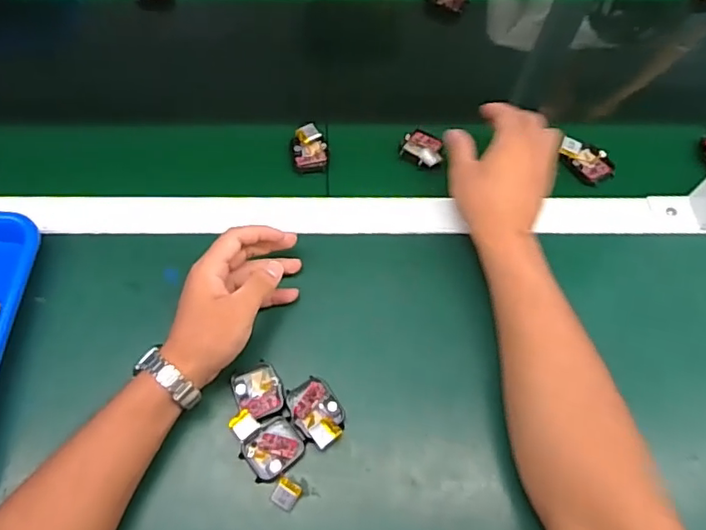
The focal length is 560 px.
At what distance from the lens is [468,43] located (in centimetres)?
150.2

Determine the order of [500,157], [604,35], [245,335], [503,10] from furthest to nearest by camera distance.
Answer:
[503,10] > [604,35] > [500,157] > [245,335]

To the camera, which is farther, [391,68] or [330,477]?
[391,68]

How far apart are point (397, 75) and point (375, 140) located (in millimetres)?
978

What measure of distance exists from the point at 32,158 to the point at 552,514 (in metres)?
0.559

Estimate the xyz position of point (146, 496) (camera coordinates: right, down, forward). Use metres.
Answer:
(-0.154, 0.172, 0.406)

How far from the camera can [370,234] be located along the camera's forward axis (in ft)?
1.756

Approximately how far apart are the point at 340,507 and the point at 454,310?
186 mm

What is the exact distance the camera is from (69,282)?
487mm

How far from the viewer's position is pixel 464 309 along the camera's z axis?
1.599 ft

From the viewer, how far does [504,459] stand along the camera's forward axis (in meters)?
0.439

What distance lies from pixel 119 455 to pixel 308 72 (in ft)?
3.897

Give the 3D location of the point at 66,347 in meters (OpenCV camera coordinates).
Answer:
(-0.248, 0.071, 0.466)

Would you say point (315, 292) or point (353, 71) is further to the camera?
point (353, 71)

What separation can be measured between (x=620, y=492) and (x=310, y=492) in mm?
212

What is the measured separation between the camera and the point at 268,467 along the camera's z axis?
42.5cm

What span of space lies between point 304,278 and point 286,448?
0.485 feet

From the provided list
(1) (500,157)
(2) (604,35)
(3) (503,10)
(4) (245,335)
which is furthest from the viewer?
(3) (503,10)

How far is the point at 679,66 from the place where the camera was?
50.95 inches

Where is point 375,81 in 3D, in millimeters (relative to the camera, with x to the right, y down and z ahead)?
(56, -483, 1480)

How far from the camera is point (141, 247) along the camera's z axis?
510 mm

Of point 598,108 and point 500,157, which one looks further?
point 598,108

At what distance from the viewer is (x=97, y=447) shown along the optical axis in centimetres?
37.7
